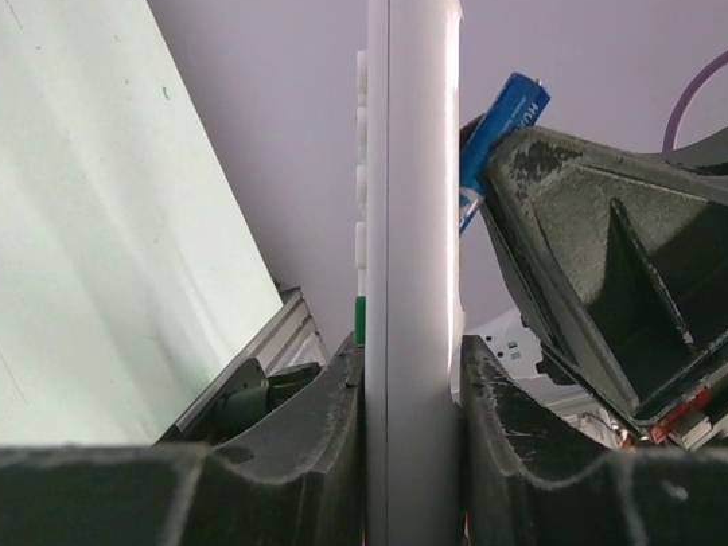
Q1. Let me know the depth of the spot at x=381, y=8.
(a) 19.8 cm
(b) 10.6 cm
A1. b

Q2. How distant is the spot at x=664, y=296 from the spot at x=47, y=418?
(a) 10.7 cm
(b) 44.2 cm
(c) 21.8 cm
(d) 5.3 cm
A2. b

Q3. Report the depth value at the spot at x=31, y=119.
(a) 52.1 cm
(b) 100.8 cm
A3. a

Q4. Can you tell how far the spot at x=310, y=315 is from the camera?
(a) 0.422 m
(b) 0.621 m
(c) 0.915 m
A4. c

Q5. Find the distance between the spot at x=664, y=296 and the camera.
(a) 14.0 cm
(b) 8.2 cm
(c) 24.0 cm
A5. a

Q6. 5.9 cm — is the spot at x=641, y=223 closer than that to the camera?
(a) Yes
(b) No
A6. b

